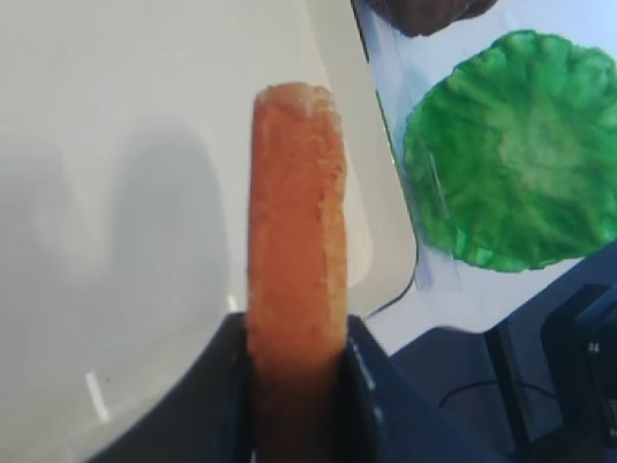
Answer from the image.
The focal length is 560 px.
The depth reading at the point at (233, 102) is 27 cm.
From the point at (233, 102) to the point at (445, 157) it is 13 cm.
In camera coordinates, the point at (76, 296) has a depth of 22 cm.
